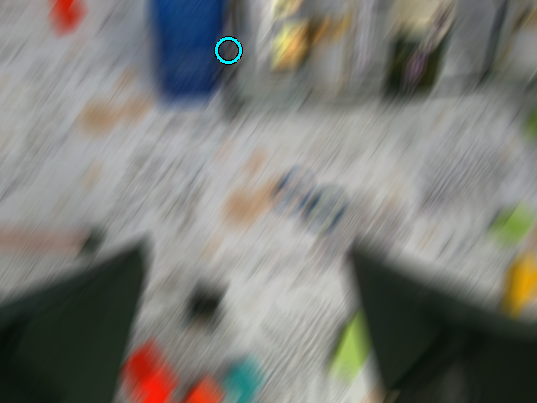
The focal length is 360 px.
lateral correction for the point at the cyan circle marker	left
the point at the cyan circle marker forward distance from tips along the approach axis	27 cm
